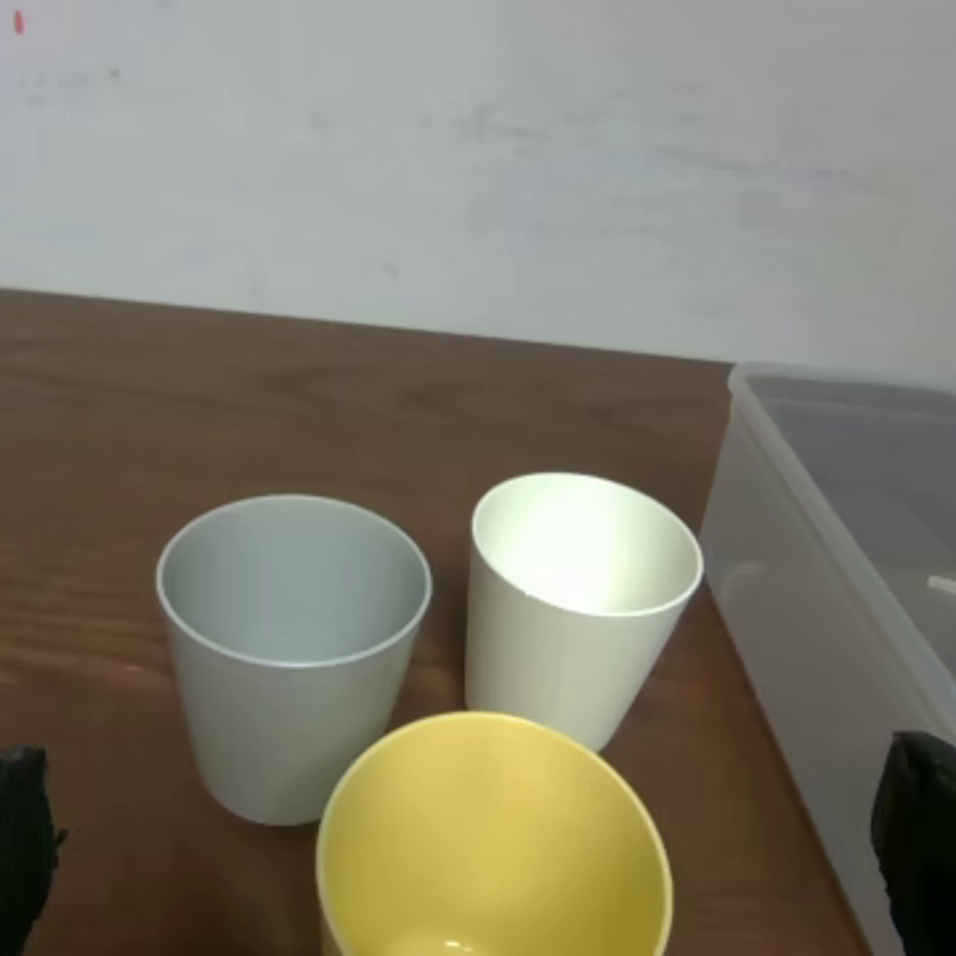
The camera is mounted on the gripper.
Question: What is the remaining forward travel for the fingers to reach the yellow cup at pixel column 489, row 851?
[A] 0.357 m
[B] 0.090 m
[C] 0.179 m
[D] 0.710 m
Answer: B

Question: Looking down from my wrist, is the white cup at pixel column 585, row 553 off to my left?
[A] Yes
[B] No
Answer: B

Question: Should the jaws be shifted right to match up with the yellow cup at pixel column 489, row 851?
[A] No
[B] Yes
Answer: B

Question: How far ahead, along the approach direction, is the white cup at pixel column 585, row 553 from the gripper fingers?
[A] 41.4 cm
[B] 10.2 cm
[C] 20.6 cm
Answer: C

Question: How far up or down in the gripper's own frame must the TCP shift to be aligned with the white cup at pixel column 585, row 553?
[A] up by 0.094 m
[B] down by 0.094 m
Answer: B

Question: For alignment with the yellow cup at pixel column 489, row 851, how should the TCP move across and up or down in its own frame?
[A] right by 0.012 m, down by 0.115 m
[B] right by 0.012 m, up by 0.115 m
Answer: A

